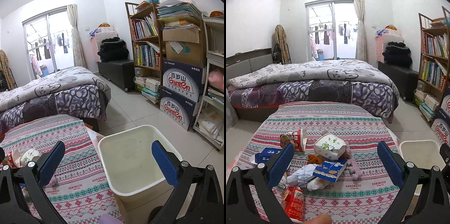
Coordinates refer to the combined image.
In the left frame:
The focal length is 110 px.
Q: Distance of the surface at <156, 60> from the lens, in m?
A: 0.815 m.
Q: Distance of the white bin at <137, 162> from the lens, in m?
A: 0.454 m.
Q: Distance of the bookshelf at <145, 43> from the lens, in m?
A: 0.924 m.
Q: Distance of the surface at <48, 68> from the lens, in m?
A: 2.227 m.
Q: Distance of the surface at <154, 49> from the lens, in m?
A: 0.803 m.
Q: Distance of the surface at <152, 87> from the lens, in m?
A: 0.955 m.
